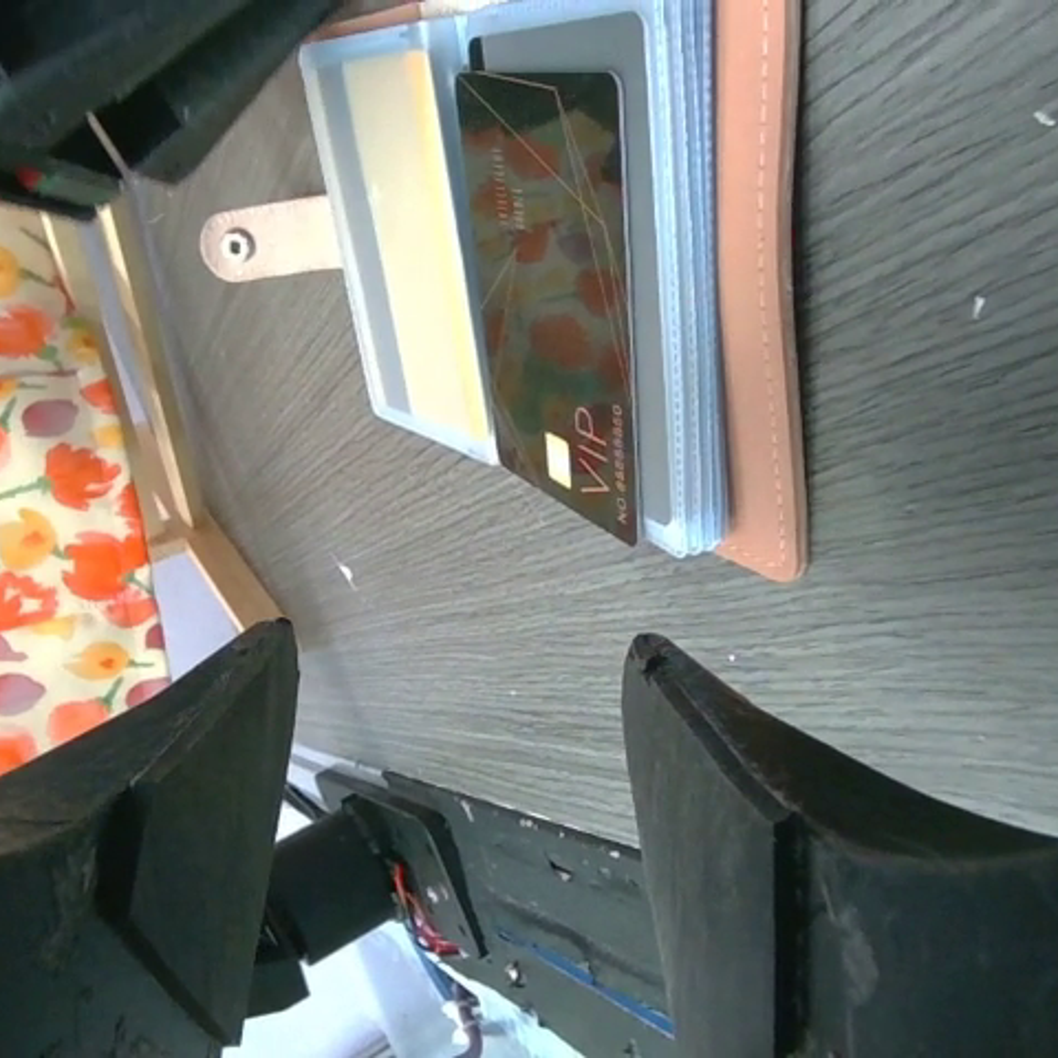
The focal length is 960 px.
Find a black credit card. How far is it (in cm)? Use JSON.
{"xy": [543, 120], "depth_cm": 16.6}
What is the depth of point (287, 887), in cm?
45.5
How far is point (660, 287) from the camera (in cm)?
15.5
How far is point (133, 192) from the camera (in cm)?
47.8
